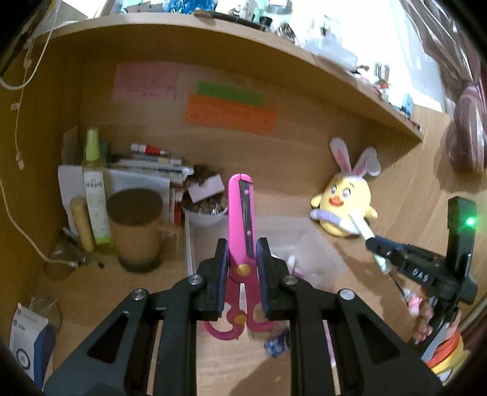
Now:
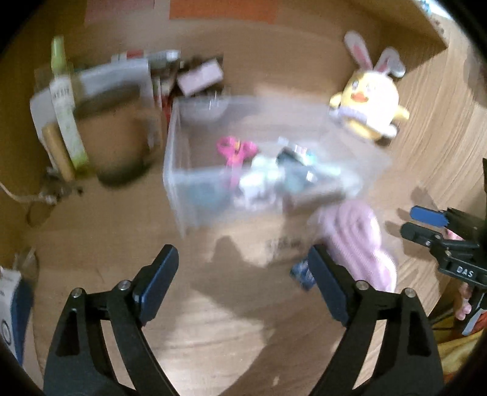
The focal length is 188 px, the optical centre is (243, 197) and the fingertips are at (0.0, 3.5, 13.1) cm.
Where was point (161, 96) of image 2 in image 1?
[174, 201]
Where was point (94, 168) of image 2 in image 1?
[117, 252]
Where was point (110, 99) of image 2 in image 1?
[138, 208]
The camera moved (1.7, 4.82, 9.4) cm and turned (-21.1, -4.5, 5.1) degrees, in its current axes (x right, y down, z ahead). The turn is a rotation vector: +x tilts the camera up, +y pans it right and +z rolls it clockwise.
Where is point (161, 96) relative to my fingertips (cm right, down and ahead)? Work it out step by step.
In image 1: (174, 201)
Lens distortion: too large to triangulate
Estimated depth ~ 23.3 cm
Right of the camera ~ -12.3 cm
Down from the camera ~ -15.2 cm
From the fingertips = (right, down, depth) - fingertips = (-12.3, -15.2, 23.3) - (0.0, 3.5, 13.1) = (-12.3, -18.7, 10.2) cm
Would the fingertips close on that exact spot? no
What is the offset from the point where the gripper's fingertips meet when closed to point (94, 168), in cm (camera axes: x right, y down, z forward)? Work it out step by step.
In image 1: (117, 252)
Lens distortion: too large to triangulate
Estimated depth ~ 18.1 cm
Right of the camera ~ -19.0 cm
Down from the camera ~ -3.7 cm
From the fingertips = (right, down, depth) - fingertips = (-19.0, -3.7, 18.1) - (0.0, 3.5, 13.1) = (-19.0, -7.2, 5.0) cm
Would the fingertips close on that exact spot? no
